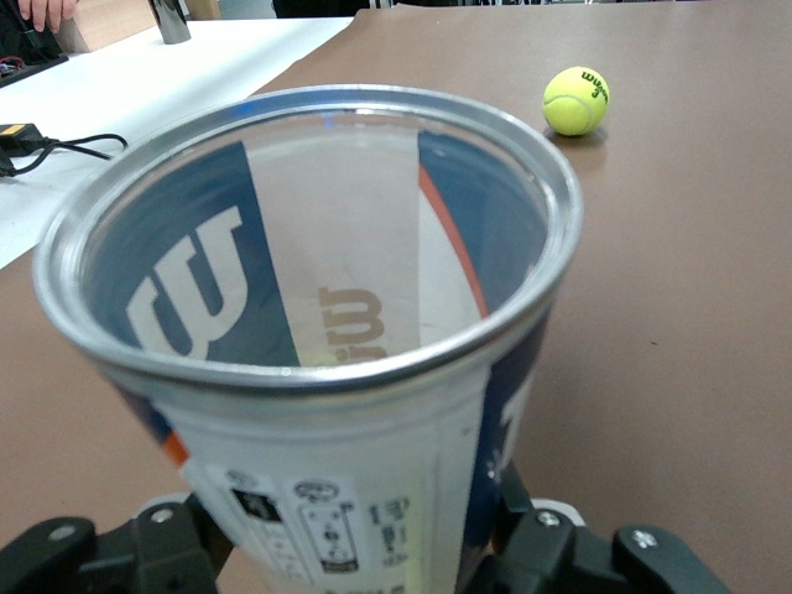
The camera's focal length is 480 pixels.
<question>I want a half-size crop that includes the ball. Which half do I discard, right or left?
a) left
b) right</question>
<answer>a) left</answer>
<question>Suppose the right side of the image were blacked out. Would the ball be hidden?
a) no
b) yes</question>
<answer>b) yes</answer>
